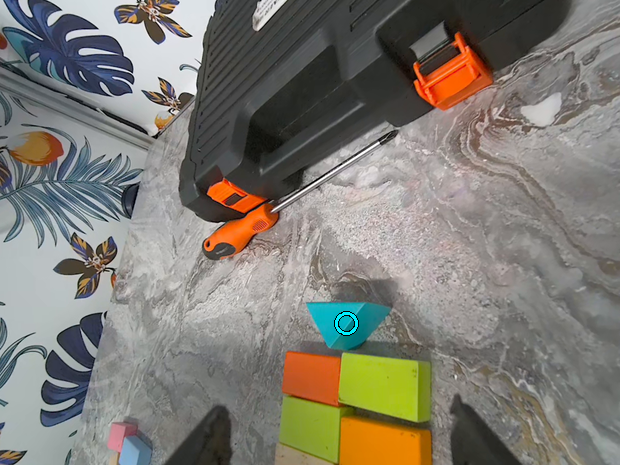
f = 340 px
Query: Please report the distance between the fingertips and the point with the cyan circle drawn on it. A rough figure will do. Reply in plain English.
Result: About 13 centimetres.
